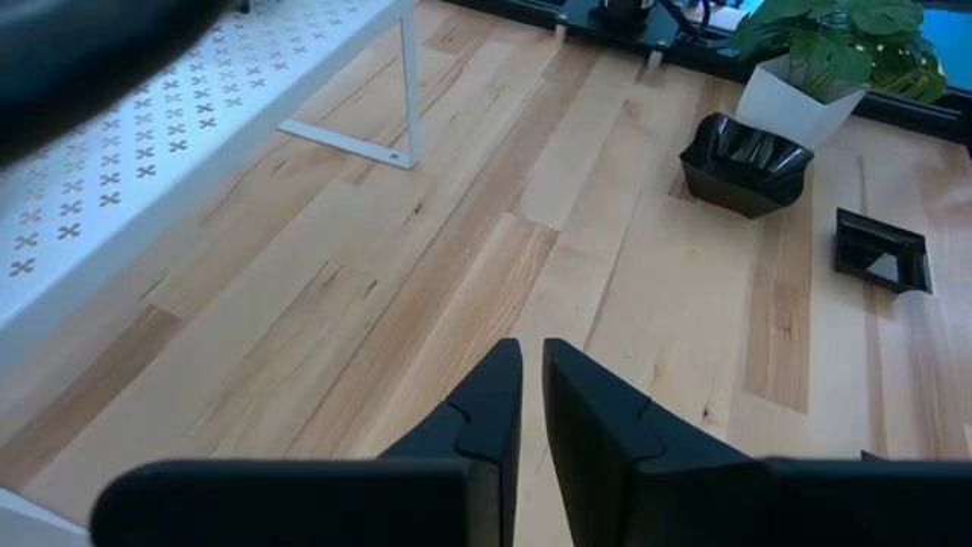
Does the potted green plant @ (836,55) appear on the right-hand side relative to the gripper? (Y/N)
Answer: Y
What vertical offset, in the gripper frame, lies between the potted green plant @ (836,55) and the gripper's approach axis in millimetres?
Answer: 87 mm up
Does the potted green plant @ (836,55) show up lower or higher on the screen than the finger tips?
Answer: higher
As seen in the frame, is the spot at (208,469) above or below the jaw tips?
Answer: below
